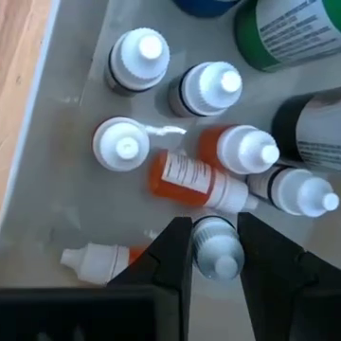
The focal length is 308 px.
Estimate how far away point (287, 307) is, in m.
0.063
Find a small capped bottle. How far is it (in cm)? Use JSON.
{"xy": [217, 249], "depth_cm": 8.5}
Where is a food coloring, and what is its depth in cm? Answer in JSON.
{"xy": [206, 180], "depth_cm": 12.6}
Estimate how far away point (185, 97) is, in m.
0.112
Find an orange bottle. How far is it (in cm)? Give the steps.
Position in the image: (188, 180)
Edge pixels: (149, 169), (257, 202)
Span in pixels = sqrt((257 - 149)**2 + (202 - 169)**2) = 113 px
Physical span ~ 4.9 cm
Distance = focal length * physical span / span in pixels = 308 * 4.9 / 113 = 13.4 cm
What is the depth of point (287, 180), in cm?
11.8
